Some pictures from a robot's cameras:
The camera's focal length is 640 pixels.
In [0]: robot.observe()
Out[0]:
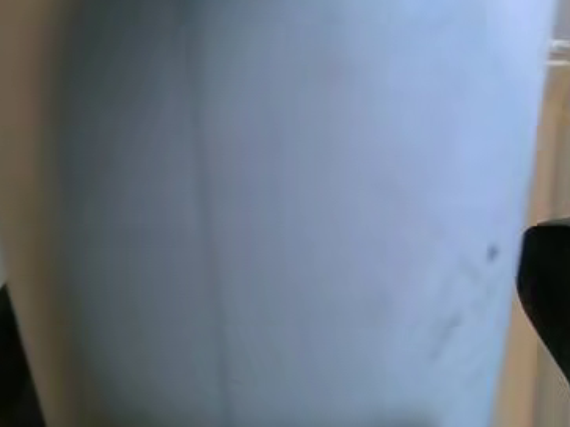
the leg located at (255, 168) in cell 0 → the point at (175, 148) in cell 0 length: 0.6 centimeters
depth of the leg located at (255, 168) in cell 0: 4.8 centimeters
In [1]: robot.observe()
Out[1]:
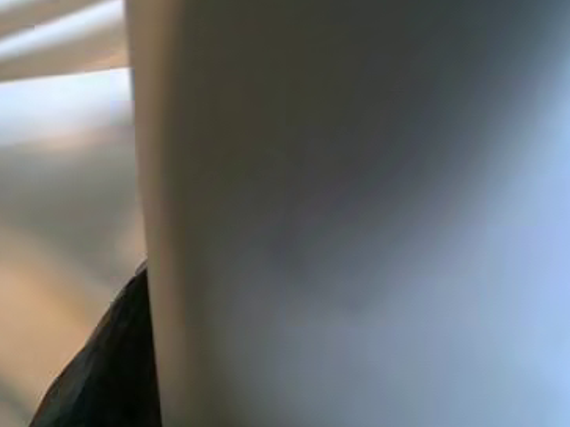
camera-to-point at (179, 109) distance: 5.3 centimeters
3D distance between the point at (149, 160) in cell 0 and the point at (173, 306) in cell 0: 1.3 centimeters
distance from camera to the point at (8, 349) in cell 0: 6.6 centimeters
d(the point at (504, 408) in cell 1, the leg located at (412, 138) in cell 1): 2.4 centimeters
